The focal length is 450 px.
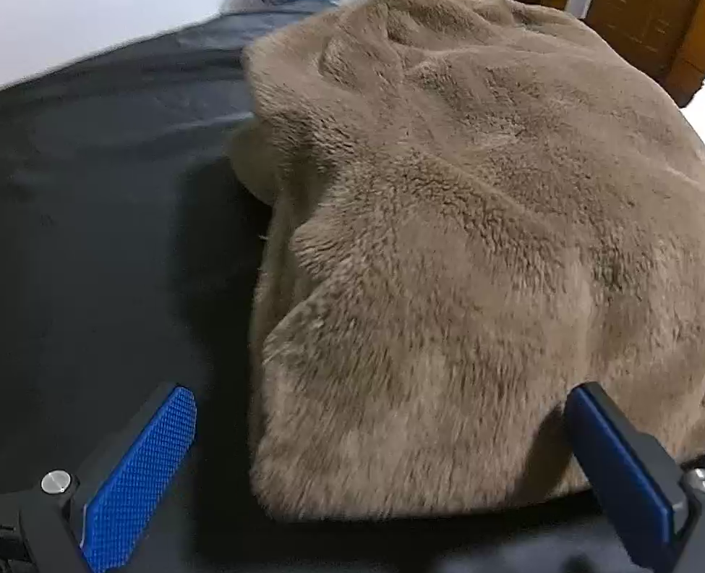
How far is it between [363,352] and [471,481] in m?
0.045

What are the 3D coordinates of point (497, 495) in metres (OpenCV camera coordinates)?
(0.038, 0.057, 0.107)

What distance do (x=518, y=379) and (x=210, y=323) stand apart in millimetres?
150

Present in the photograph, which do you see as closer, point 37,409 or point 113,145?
point 37,409

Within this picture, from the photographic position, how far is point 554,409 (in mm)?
110

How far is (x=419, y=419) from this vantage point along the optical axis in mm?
107

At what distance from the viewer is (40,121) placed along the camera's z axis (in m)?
0.297

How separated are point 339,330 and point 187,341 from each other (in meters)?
0.122

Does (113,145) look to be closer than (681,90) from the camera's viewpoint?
Yes

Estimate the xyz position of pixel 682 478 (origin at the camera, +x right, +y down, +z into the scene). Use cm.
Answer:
(6.3, 3.9, 6.4)

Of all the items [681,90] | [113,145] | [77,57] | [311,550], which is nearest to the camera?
[311,550]

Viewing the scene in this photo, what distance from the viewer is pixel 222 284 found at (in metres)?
0.224

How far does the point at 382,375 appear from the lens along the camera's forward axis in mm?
108

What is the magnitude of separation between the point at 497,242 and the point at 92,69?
0.433 meters

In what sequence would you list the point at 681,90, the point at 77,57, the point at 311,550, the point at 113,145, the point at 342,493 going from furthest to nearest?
1. the point at 681,90
2. the point at 77,57
3. the point at 113,145
4. the point at 311,550
5. the point at 342,493

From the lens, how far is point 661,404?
0.113m

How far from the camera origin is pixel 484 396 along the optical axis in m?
0.108

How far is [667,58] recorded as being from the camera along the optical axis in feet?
8.452

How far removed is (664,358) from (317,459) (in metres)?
0.106

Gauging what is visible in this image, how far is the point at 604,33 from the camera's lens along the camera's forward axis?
2943 millimetres

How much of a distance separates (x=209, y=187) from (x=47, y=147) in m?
0.157

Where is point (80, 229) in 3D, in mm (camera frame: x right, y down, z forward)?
(-167, -32, 237)
